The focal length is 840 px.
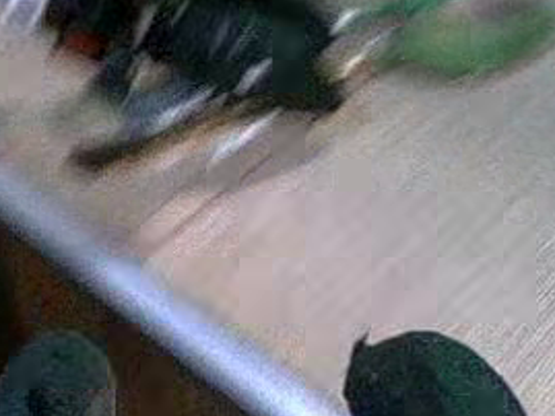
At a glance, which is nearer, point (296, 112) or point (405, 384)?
point (405, 384)

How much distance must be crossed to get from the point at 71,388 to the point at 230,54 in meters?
0.204

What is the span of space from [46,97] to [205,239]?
9.9 centimetres

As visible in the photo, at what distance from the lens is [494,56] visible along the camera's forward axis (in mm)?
323

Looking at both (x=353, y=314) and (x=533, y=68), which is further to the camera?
(x=533, y=68)

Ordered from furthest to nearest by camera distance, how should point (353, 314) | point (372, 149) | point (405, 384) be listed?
point (372, 149)
point (353, 314)
point (405, 384)

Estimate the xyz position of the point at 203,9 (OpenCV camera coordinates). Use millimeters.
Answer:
(-24, -62, 270)

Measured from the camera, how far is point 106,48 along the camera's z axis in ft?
0.886

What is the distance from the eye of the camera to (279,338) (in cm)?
25.1

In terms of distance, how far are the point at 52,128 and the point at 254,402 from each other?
0.138 meters

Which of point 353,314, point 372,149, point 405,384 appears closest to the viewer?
point 405,384

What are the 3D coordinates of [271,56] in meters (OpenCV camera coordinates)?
(-0.003, -0.049, 0.283)

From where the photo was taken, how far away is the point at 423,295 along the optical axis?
26.2 centimetres

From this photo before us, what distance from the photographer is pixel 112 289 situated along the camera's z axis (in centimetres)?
26.7

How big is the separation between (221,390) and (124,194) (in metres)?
0.082

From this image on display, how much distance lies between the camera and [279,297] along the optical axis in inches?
10.29

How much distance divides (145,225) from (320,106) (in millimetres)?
78

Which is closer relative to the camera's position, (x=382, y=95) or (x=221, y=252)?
(x=221, y=252)

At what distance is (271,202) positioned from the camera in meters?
0.288

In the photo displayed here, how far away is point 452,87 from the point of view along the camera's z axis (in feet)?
1.080

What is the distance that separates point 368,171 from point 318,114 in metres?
0.030

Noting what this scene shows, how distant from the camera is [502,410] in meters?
0.078

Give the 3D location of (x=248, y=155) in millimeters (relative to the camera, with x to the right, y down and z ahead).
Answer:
(-11, -18, 303)
